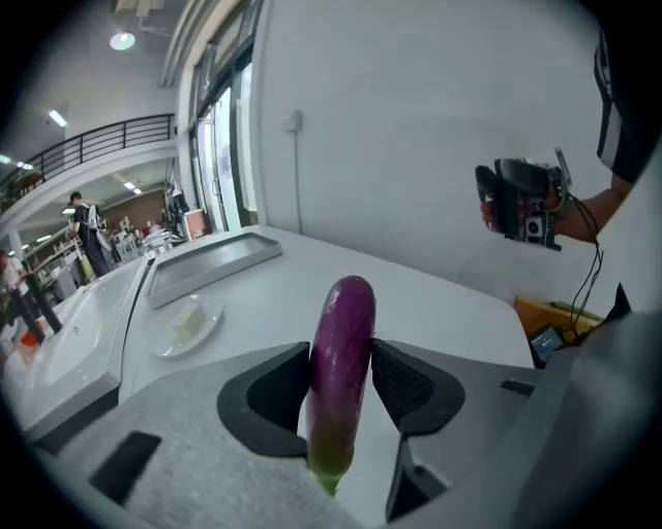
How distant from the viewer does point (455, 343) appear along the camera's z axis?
18.0 cm

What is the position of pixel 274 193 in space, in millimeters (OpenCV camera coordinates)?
(-320, -382, 772)

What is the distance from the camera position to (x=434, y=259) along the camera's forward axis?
43.5cm

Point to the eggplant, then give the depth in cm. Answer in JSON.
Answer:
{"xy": [341, 350], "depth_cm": 8.2}

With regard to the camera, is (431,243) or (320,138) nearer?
(431,243)

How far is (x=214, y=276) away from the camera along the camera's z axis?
0.322 metres

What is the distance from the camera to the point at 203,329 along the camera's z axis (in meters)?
0.199

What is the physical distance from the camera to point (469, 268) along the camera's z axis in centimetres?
37.5

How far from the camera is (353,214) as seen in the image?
1.828ft

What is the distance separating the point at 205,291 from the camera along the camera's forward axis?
29.1 centimetres

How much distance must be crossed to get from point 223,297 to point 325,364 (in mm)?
299

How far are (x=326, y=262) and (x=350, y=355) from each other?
333 mm

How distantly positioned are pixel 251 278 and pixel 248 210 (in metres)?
1.563

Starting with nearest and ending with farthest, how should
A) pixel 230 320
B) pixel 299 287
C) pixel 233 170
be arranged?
pixel 230 320
pixel 299 287
pixel 233 170

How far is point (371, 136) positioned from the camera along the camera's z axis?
40.7 cm

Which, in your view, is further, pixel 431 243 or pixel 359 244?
pixel 359 244

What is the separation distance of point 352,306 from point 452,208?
0.451 metres

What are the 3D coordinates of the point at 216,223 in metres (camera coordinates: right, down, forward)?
(-1.997, -0.692, 2.255)
